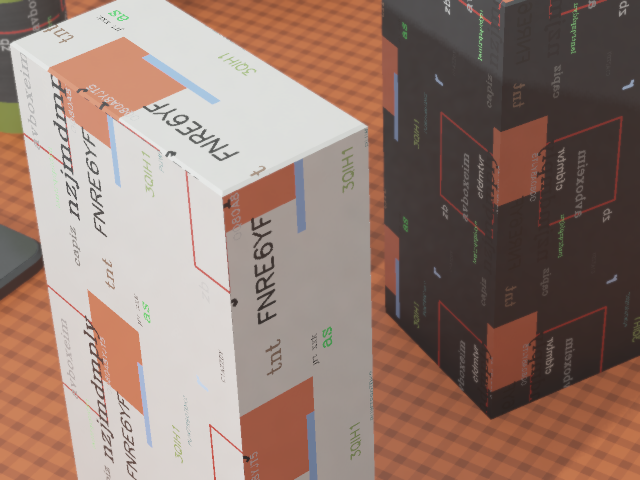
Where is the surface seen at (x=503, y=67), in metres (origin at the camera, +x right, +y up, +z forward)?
(0.052, 0.049, 0.502)

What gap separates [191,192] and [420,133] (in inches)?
6.97

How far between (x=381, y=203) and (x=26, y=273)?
13.8cm

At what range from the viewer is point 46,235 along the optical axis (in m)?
0.47

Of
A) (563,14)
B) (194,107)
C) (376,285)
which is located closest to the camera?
(194,107)

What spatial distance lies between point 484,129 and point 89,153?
0.14m

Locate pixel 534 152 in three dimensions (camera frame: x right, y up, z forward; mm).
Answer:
(64, 26, 527)

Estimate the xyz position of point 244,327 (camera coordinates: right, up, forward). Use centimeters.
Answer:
(-1.7, -2.0, 41.0)

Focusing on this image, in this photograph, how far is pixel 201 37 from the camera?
1.440 feet

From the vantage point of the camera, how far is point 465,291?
56.8cm

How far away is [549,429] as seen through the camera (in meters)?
0.58

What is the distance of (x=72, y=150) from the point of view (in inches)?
17.20

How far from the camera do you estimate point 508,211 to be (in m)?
0.53

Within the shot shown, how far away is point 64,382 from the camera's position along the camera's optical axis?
506mm

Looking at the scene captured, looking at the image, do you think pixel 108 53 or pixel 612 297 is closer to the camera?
pixel 108 53

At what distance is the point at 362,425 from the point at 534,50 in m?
0.12

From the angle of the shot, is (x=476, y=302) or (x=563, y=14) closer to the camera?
(x=563, y=14)

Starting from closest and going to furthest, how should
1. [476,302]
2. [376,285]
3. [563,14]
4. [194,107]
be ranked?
[194,107] < [563,14] < [476,302] < [376,285]

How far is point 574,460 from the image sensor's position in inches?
22.33

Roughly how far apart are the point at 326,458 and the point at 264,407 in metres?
0.03

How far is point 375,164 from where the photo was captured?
2.314 ft
